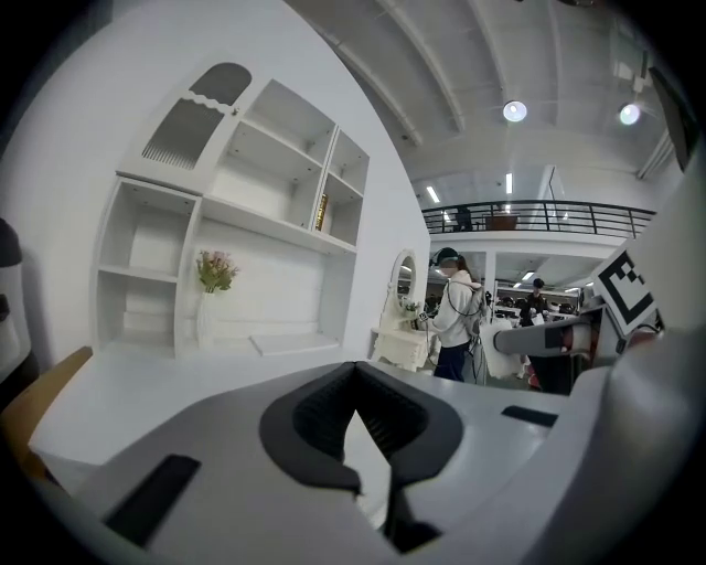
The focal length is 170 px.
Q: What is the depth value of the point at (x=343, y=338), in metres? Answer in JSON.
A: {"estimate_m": 0.838}
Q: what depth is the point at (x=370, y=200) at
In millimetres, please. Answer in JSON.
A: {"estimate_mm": 1266}
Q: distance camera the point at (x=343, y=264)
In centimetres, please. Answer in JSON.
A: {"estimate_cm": 90.7}
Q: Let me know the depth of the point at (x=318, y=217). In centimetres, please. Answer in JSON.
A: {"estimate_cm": 73.7}
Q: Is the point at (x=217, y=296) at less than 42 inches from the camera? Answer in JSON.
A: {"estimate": true}
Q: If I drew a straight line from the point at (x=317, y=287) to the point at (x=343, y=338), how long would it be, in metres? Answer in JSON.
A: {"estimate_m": 0.336}
